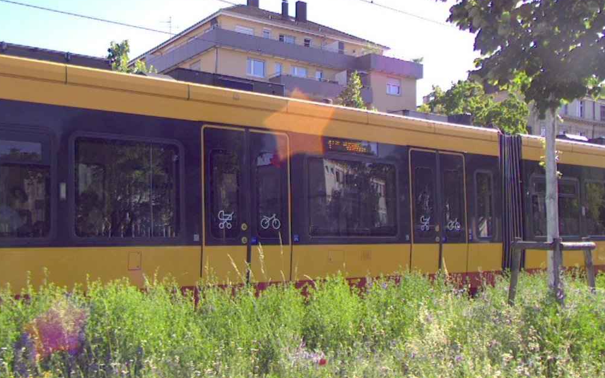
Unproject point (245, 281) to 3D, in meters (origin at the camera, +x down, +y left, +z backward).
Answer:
(1.24, 0.79, -8.16)

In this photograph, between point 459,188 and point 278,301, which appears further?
point 459,188

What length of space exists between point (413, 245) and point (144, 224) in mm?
5091

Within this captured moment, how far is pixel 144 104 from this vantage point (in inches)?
289

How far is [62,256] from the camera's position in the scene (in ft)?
21.5

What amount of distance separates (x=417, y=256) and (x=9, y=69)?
23.6 feet

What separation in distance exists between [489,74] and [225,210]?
3727 mm

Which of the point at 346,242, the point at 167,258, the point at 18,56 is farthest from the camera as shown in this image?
the point at 346,242

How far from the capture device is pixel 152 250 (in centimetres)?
729

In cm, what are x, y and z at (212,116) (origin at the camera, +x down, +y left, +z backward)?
(-95, 124, -802)

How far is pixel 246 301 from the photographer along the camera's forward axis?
6768 millimetres

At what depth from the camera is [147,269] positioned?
726 cm

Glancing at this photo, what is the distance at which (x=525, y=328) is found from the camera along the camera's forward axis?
5882mm

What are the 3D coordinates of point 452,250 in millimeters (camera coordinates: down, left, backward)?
(1075, -2647, -11235)

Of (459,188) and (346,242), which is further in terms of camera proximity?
(459,188)

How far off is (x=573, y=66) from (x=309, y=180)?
546 centimetres

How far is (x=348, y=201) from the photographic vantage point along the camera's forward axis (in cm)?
995

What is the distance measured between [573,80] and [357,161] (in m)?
3.75

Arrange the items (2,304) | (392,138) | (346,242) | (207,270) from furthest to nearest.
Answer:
(392,138) → (346,242) → (207,270) → (2,304)

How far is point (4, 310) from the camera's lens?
5241 millimetres

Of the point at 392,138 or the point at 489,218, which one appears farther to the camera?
the point at 489,218

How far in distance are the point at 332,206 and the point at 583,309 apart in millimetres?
4819

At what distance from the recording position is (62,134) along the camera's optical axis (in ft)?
21.9
